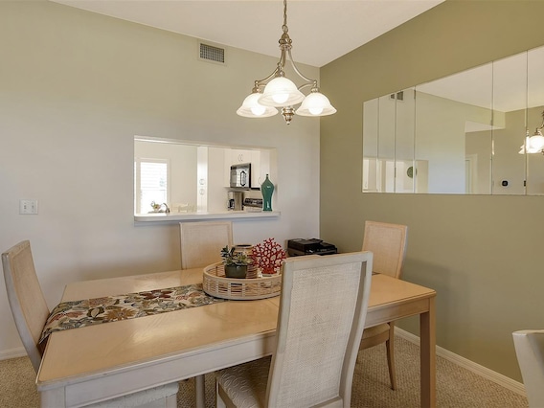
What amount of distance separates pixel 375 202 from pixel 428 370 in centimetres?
157

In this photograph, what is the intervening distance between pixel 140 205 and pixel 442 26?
6.13 meters

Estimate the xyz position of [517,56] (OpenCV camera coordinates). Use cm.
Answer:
(154, -93, 194)

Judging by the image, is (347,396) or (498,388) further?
(498,388)

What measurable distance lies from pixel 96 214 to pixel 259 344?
2043mm

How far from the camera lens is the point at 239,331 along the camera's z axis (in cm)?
115

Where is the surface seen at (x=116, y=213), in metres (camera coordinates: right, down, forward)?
(-1.31, 0.08, 2.66)

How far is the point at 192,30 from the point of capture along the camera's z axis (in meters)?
2.80

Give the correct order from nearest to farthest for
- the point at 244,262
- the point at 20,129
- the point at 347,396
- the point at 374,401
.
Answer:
1. the point at 347,396
2. the point at 244,262
3. the point at 374,401
4. the point at 20,129

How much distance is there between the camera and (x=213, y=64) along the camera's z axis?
3.02 metres

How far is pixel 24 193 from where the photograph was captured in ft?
7.75

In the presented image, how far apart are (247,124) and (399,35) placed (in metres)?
1.58

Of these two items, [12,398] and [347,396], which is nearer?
[347,396]

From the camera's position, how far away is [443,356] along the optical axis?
93.7 inches

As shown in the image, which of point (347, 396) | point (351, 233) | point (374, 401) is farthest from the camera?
point (351, 233)

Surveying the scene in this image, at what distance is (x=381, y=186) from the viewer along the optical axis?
287 centimetres

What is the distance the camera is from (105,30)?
2.58 meters

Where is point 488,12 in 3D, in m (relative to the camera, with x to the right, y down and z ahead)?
(1.44, -1.27, 2.06)

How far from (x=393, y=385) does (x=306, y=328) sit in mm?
1291

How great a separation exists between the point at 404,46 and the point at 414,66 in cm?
22

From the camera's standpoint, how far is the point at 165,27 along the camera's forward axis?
275 centimetres

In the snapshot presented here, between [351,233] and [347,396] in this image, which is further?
[351,233]

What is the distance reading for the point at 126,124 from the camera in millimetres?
2672
